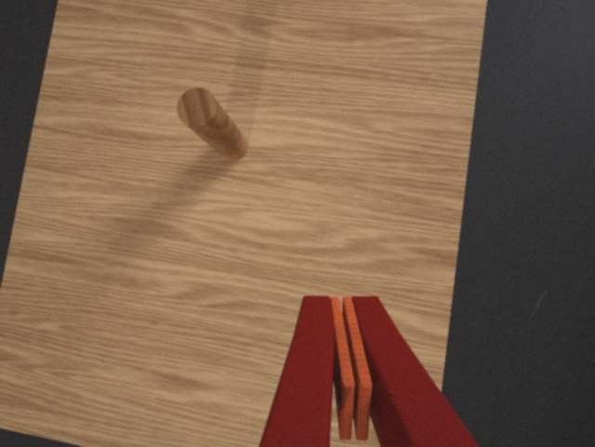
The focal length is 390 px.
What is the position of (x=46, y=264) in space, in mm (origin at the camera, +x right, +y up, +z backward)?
(-165, -27, -260)

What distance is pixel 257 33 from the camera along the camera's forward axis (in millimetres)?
259

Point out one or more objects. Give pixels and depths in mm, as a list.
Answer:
- cylinder (212, 123): 190 mm

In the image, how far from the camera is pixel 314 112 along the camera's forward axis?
0.819 feet

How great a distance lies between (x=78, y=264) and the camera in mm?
258

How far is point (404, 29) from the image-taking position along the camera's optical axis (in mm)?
248

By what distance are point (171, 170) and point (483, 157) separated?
0.195 metres

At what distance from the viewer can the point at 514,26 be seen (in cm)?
24.2

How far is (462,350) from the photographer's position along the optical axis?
0.228 m

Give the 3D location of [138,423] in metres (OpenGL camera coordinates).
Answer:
(-0.099, -0.124, -0.244)

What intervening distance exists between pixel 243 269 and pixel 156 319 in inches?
2.51

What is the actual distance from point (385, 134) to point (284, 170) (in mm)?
66

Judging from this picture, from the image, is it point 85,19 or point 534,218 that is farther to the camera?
point 85,19

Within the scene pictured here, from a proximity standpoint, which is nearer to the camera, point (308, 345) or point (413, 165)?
point (308, 345)

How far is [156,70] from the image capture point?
0.264m

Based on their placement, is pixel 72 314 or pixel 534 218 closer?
pixel 534 218

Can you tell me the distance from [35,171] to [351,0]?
0.239 metres

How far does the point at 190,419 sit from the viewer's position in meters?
0.241
